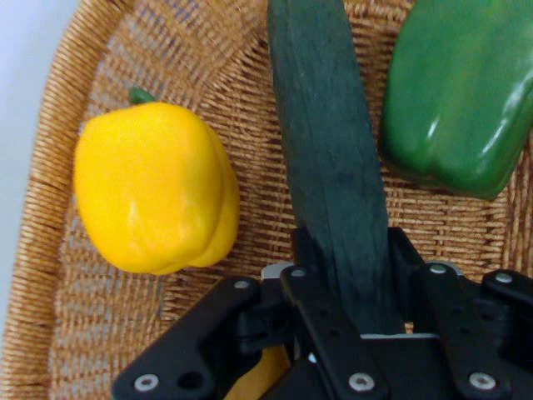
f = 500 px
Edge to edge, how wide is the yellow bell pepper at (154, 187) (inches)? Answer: Approximately 3.0 inches
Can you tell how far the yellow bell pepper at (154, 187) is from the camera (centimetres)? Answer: Approximately 21.9 centimetres
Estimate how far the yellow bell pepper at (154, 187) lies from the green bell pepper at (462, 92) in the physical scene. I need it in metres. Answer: Approximately 0.131 metres
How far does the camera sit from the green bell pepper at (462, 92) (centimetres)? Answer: Approximately 19.3 centimetres
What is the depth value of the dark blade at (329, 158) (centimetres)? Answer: Approximately 17.6 centimetres
